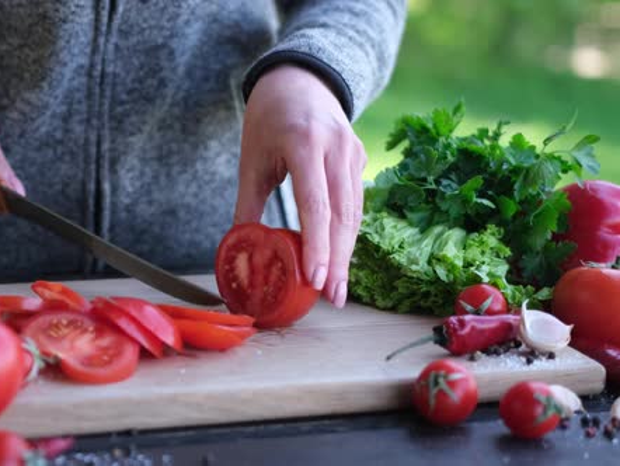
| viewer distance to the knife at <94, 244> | 1038 millimeters |
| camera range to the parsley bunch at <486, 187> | 1081 millimeters |
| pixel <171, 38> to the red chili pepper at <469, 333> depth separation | 224 millimeters |
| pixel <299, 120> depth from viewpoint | 989 millimeters |
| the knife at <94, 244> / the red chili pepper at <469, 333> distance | 284 millimeters |
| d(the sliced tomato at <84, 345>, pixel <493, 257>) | 327 millimeters |
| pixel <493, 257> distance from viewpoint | 1044 millimeters |
